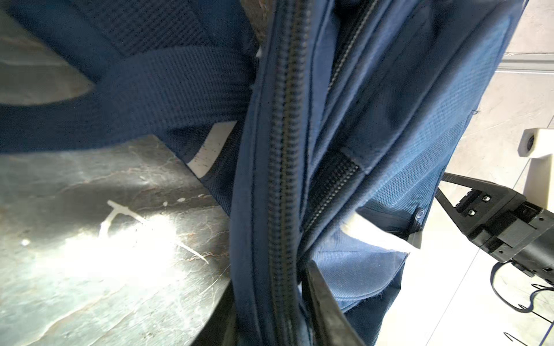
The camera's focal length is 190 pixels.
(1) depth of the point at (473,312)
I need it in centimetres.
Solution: 56.3 centimetres from the camera.
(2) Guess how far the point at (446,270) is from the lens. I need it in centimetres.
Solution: 61.2 centimetres.
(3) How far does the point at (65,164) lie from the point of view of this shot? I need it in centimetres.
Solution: Depth: 6.8 centimetres.
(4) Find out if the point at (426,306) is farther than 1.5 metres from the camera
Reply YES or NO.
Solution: NO
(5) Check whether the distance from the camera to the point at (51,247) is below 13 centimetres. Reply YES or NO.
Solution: YES
